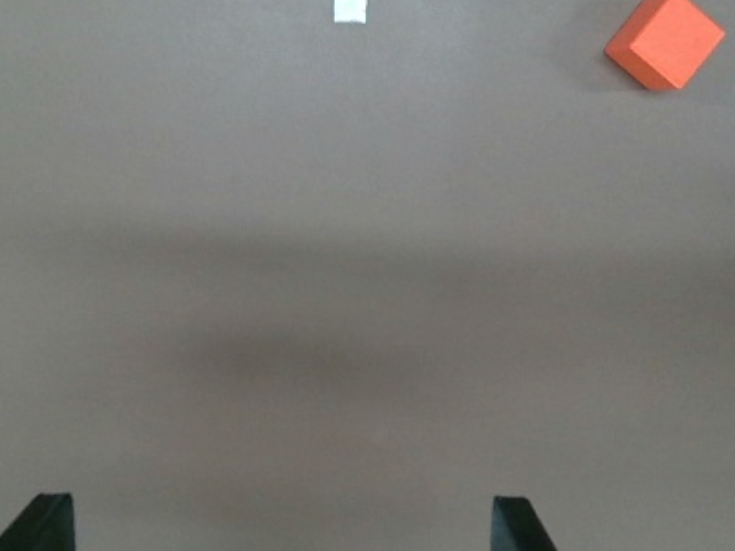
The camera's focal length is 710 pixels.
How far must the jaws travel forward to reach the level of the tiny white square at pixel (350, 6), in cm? Approximately 38.2 centimetres.
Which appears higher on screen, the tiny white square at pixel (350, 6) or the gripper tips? The tiny white square at pixel (350, 6).
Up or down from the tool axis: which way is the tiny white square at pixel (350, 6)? Up.
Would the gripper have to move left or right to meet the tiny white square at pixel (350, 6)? Right.
